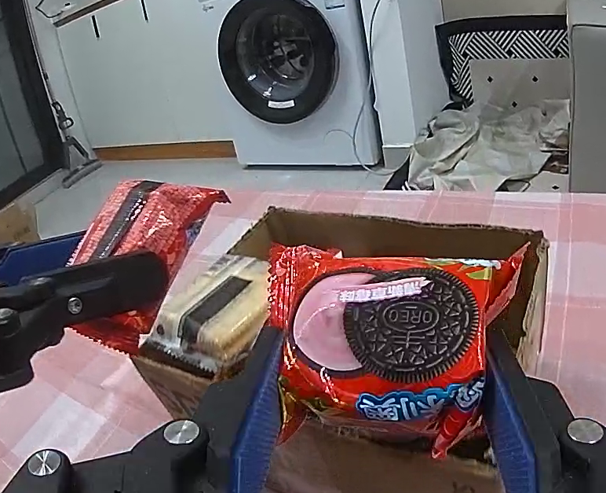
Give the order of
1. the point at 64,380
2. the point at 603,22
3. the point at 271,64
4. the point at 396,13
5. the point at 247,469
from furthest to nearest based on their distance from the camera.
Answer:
the point at 271,64
the point at 396,13
the point at 603,22
the point at 64,380
the point at 247,469

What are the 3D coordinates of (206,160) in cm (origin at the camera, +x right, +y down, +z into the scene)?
(-59.2, -50.9, 286.1)

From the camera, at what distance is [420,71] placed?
6.922 ft

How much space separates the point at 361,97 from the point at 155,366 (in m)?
1.939

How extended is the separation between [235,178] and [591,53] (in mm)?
1855

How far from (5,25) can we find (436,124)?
2843 mm

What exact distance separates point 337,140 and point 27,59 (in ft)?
7.522

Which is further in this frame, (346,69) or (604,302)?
(346,69)

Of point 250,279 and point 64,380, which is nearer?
point 250,279

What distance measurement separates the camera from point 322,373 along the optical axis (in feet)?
0.345

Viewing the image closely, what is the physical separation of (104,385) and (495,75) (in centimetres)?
264.3

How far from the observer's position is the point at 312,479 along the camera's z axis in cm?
26.5

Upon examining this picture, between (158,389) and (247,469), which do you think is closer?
(247,469)

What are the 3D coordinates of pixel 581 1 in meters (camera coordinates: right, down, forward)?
(1.056, -0.960, 1.472)

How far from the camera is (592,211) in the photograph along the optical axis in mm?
508

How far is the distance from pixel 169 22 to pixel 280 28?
71.5 centimetres

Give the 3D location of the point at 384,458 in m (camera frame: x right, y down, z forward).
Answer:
(0.035, 0.098, 0.206)

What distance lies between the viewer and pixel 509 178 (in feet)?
5.837

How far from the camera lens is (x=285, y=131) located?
2.355 metres

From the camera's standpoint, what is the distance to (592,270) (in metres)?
0.422

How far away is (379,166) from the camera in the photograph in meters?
2.220

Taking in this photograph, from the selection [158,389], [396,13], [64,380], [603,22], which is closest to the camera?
[158,389]

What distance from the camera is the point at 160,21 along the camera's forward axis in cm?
240.8
